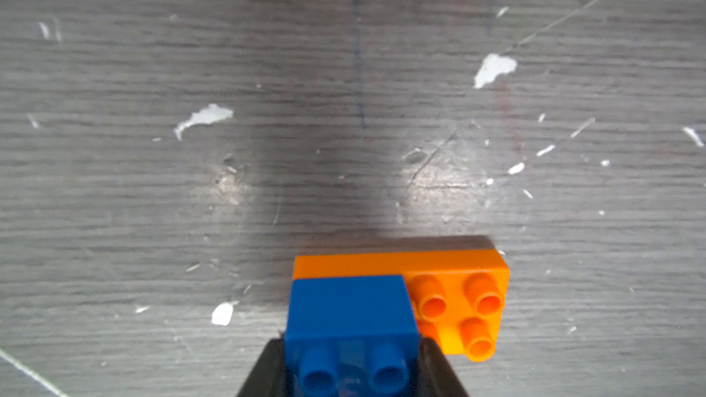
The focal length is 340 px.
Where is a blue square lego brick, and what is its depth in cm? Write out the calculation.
Location: (351, 329)
Edge pixels: (285, 361), (416, 355)
Apparent span = sqrt((416 - 285)**2 + (361 - 355)**2) = 131 px
Real span ~ 2.9 cm
Distance = focal length * real span / apparent span = 340 * 2.9 / 131 = 7.5 cm
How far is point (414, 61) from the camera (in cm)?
7.7
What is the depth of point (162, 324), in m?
0.102
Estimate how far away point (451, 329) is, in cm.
9.4
